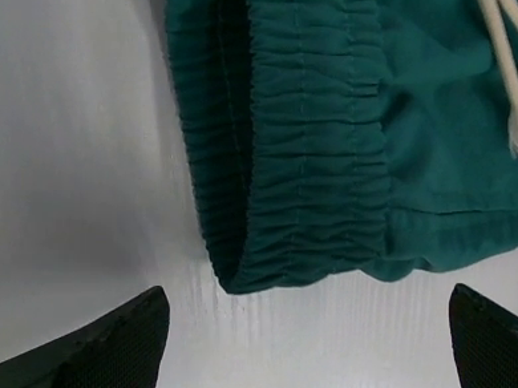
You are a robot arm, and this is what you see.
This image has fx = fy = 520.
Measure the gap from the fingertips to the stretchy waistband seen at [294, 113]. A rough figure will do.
5cm

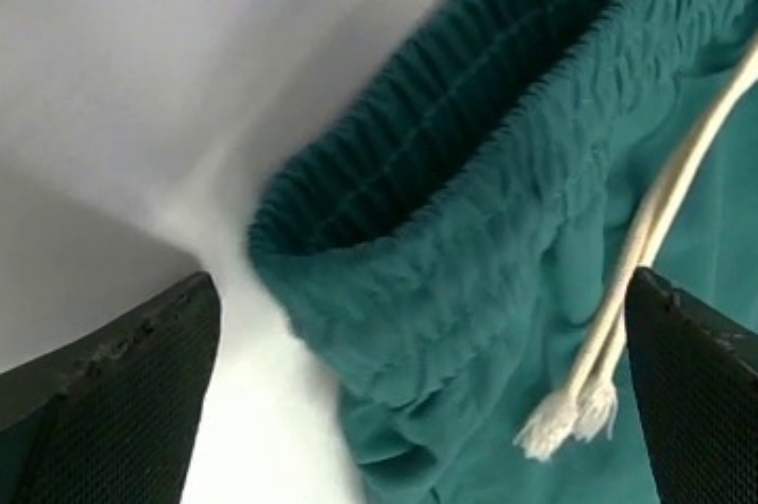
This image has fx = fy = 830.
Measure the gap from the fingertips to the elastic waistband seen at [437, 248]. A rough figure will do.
1cm

